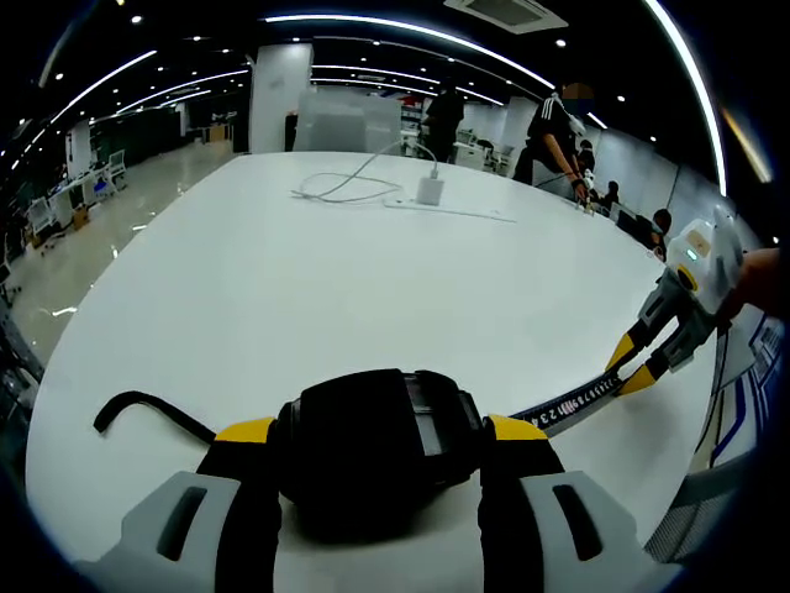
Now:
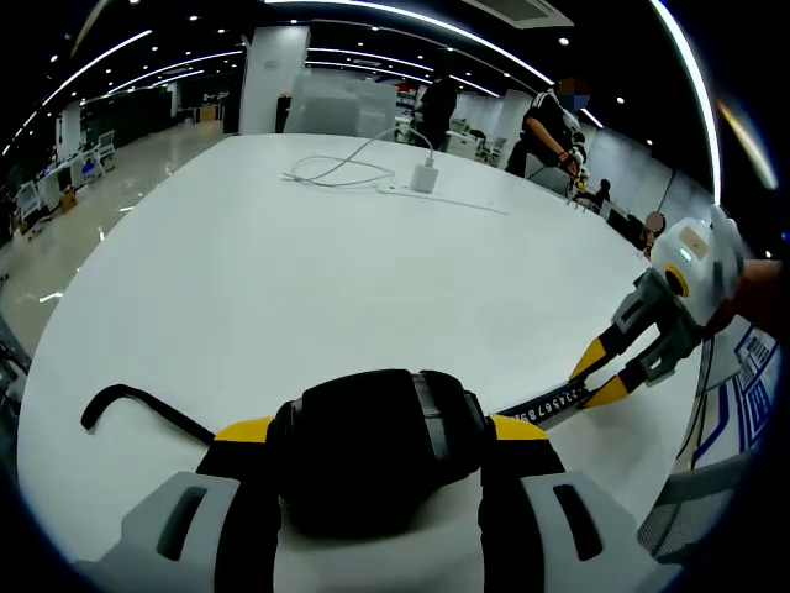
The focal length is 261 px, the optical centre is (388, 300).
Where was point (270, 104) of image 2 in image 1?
[278, 122]
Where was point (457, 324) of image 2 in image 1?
[464, 332]
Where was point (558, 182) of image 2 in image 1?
[567, 188]
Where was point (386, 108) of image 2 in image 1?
[392, 122]
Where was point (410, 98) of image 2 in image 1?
[416, 111]
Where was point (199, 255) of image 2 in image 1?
[211, 270]
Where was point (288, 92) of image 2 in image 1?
[295, 110]
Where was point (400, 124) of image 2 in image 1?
[408, 137]
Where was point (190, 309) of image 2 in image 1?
[203, 322]
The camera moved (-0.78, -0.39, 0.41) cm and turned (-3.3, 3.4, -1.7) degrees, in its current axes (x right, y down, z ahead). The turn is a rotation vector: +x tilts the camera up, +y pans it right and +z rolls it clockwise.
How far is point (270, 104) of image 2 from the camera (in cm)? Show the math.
Same point in image 1: (278, 122)
Lens distortion: too large to triangulate
Depth by eye: about 313.1 cm
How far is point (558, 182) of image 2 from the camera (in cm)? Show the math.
Same point in image 1: (567, 188)
Lens distortion: too large to triangulate
Depth by eye: about 113.6 cm
